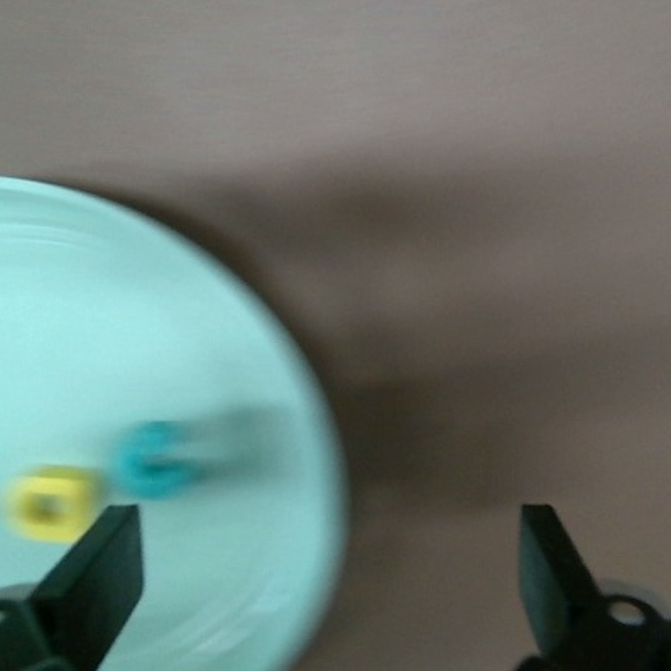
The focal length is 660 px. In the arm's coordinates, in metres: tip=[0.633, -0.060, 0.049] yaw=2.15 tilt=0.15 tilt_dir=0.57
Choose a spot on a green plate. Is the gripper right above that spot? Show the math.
Green plate: at (17, 320)
Where the gripper would land: (342, 419)
Gap right in the picture ≈ -0.100 m
Gap up in the picture ≈ 0.039 m
Picture right, in the arm's axes = (cos(yaw), sin(yaw)) = (cos(2.15), sin(2.15)) = (-0.547, 0.837)
Picture up, in the arm's axes = (-sin(yaw), cos(yaw)) = (-0.837, -0.547)
Move = gap right · picture right + gap up · picture up = -0.100 · (-0.547, 0.837) + 0.039 · (-0.837, -0.547) = (0.022, -0.105) m
Goal = tip + move = (0.633, -0.060) + (0.022, -0.105) = (0.655, -0.165) m
Distance to move = √(0.022² + (-0.105)²) = 0.107 m
Lined up (within 0.02 m)? 0.107 ≥ 0.02, so no
